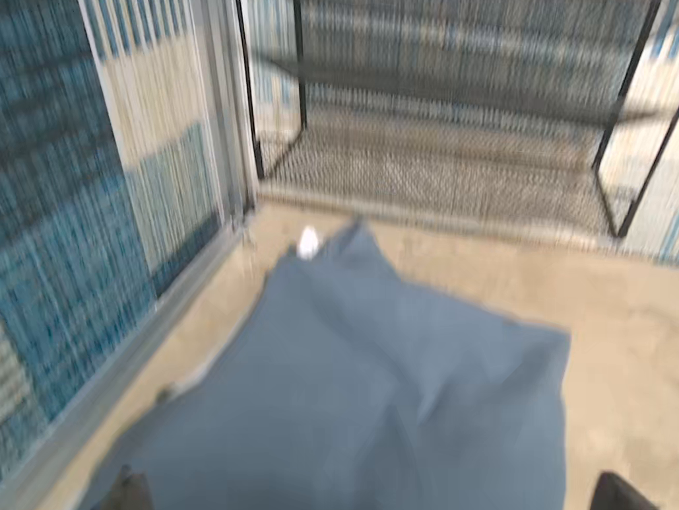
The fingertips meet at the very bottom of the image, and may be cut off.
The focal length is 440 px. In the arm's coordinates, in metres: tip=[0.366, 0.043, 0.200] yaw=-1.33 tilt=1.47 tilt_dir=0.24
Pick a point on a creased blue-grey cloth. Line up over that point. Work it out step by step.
Creased blue-grey cloth: pixel (354, 468)
Going straight down, the gripper lands: below the picture
Gap right in the picture ~ -0.001 m
Gap up in the picture ~ 0.080 m
Picture right, in the arm's axes = (cos(yaw), sin(yaw)) = (cos(-1.33), sin(-1.33)) = (0.238, -0.971)
Picture up, in the arm's axes = (-sin(yaw), cos(yaw)) = (0.971, 0.238)
Move = gap right * picture right + gap up * picture up = -0.001 * (0.238, -0.971) + 0.080 * (0.971, 0.238) = (0.077, 0.020) m
Target = tip + move = (0.366, 0.043) + (0.077, 0.020) = (0.443, 0.063) m
Distance to move = sqrt(0.077**2 + 0.020**2) = 0.080 m
Already lined up (within 0.02 m)? 0.080 >= 0.02, so no
